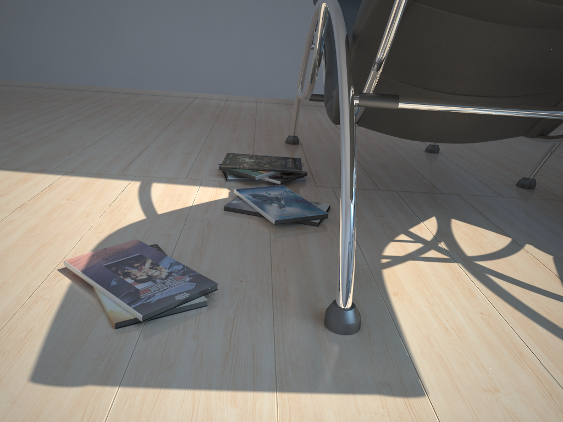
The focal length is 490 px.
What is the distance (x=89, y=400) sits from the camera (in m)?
0.74

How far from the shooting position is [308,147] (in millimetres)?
2534

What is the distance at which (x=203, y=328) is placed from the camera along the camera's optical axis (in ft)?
3.08

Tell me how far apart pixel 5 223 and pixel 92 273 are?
1.52ft

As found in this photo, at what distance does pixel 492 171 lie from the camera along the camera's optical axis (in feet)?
7.61

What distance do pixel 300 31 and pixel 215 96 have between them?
0.85 m

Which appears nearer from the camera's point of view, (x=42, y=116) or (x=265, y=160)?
(x=265, y=160)

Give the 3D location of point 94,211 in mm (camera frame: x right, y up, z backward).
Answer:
(-564, -2, -1469)

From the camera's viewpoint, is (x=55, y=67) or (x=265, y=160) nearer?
(x=265, y=160)

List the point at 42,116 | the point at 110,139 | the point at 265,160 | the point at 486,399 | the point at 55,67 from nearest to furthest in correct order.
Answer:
the point at 486,399 < the point at 265,160 < the point at 110,139 < the point at 42,116 < the point at 55,67

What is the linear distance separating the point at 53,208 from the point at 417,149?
190 centimetres

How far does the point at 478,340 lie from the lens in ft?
3.17

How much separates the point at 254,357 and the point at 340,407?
0.18 meters

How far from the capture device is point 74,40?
3.82m

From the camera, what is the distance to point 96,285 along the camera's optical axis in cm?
102

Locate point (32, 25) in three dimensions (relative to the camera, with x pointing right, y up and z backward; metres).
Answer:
(-1.93, 1.43, -3.77)

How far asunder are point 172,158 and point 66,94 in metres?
2.05

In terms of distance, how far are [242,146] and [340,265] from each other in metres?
1.57

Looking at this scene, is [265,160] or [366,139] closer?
[265,160]

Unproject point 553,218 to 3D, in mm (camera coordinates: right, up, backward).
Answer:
(961, -26, -1723)

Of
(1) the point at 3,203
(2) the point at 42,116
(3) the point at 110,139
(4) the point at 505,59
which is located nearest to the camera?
(4) the point at 505,59

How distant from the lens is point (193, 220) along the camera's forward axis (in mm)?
1464

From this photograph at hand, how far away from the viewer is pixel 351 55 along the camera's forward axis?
122cm
